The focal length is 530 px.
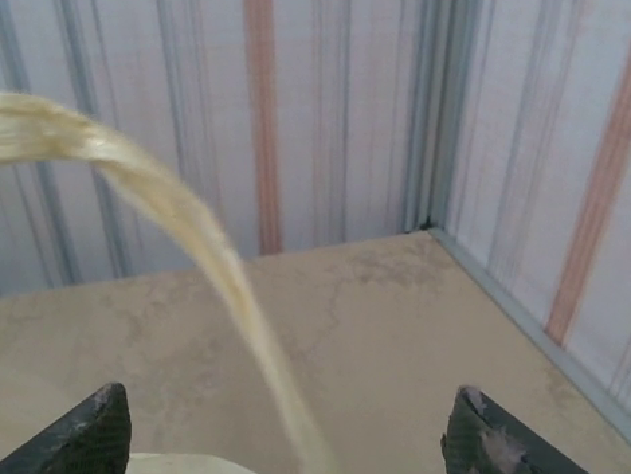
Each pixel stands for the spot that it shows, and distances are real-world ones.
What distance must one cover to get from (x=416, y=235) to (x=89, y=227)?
0.473 metres

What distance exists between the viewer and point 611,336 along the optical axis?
1.773ft

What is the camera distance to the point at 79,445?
7.5 cm

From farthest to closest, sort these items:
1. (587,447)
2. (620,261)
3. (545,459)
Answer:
(620,261)
(587,447)
(545,459)

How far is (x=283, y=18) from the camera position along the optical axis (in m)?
0.665

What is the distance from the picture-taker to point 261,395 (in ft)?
1.719

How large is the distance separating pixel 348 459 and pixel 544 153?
389 mm

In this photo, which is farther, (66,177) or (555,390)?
(66,177)

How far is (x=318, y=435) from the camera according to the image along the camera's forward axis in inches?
18.68

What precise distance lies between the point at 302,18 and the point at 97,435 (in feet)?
2.191

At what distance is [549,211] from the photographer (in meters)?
0.605

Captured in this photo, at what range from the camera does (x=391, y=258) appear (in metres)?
0.739

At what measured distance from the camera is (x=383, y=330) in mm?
610

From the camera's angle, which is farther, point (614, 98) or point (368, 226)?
point (368, 226)

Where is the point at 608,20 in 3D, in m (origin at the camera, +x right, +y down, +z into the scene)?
(0.268, -0.197, 0.493)

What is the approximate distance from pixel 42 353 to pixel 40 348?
1.1cm

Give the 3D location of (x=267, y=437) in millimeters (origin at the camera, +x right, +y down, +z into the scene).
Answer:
(-44, 183, 481)

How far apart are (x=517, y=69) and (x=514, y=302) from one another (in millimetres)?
282

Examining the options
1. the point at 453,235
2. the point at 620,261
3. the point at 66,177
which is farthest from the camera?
the point at 453,235

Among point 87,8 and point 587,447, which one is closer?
point 587,447

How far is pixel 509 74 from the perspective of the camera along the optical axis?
0.639m

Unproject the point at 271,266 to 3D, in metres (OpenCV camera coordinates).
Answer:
(-0.060, 0.040, 0.721)

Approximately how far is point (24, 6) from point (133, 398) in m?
0.454
